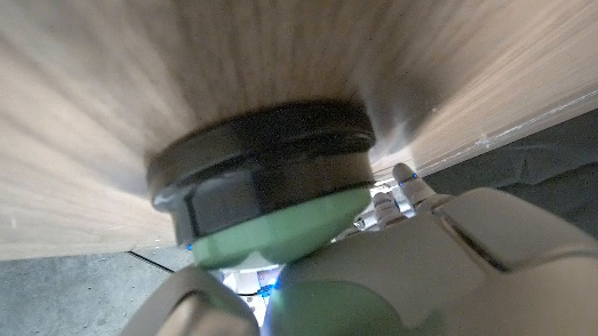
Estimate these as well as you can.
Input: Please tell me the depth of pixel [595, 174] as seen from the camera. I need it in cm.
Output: Depth: 41.8 cm.
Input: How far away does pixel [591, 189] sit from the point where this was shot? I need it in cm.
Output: It's 42.7 cm away.
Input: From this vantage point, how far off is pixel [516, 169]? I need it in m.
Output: It's 0.546 m away.
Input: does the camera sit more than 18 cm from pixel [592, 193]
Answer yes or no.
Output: yes
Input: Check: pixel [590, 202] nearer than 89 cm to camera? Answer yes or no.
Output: yes
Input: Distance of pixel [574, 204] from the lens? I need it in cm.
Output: The depth is 45.9 cm.
